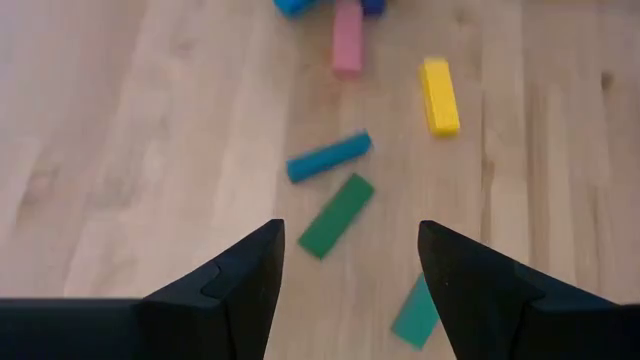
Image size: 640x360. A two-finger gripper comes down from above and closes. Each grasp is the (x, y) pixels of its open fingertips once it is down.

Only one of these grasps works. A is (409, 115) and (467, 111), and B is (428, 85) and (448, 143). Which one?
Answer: A

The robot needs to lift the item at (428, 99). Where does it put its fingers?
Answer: [[413, 101], [457, 98]]

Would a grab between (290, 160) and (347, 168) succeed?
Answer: No

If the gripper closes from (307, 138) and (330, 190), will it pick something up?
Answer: Yes

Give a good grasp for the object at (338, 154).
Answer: [[319, 140], [337, 180]]

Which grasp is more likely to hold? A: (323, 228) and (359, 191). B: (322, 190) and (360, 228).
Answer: B

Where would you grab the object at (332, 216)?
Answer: [[314, 198], [357, 234]]

